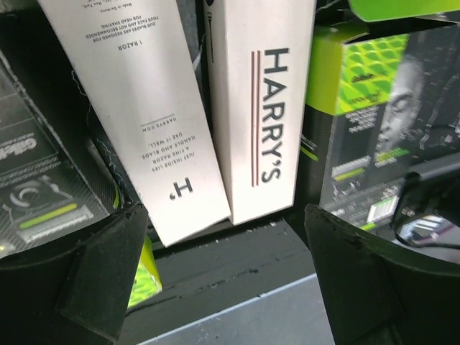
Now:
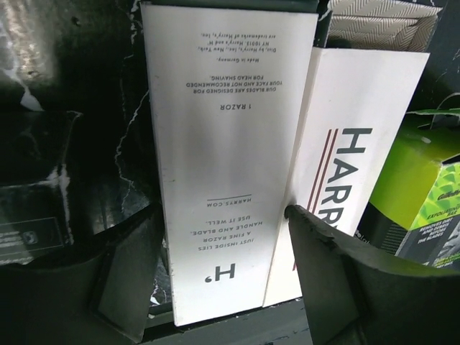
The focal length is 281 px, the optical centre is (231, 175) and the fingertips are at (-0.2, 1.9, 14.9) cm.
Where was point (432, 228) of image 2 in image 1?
[358, 116]
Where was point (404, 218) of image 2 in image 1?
[328, 105]
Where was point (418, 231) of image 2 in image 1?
[344, 117]
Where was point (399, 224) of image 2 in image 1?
[326, 112]
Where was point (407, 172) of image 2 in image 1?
[323, 62]
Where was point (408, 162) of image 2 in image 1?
[322, 51]
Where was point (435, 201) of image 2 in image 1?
[351, 84]
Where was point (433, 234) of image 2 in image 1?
[363, 123]
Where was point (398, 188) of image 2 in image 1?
[320, 79]
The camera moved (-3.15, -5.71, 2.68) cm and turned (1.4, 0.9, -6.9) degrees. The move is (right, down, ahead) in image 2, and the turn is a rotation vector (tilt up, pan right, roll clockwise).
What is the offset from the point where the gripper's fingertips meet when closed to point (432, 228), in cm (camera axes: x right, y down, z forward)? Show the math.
In image 1: (358, 116)
Lens distortion: small
Corrected for the turn = (358, 116) rotated by (-1.4, -0.9, 6.9) degrees = (358, 139)
Disparity in y = 139 - 228 = -89 px
Pixels from centre = 139 - 175 = -36 px
Depth = (focal length * move down - pixels from centre * move ahead) / disparity = (281 * (-5.71) - (-36) * 2.68) / (-89) = (-1604.51 - (-96.48)) / (-89) = -1508.03 / (-89) = 16.9 cm
Right of the camera ≈ 12.3 cm
Down from the camera ≈ 3.3 cm
From the fingertips = (right, down, depth) - fingertips = (12.3, 3.3, 16.9) - (-0.2, 1.9, 14.9) = (12.5, 1.4, 2.0) cm
Between the fingers? no
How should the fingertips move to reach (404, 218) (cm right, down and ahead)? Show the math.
In image 1: (328, 105)
Lens distortion: small
Corrected for the turn = (328, 105) rotated by (-1.4, -0.9, 6.9) degrees = (330, 124)
Disparity in y = 124 - 218 = -94 px
Pixels from centre = 124 - 175 = -51 px
Depth = (focal length * move down - pixels from centre * move ahead) / disparity = (281 * (-5.71) - (-51) * 2.68) / (-94) = (-1604.51 - (-136.68)) / (-94) = -1467.83 / (-94) = 15.6 cm
Right of the camera ≈ 9.8 cm
Down from the camera ≈ 2.4 cm
From the fingertips = (right, down, depth) - fingertips = (9.8, 2.4, 15.6) - (-0.2, 1.9, 14.9) = (10.0, 0.5, 0.7) cm
Between the fingers? no
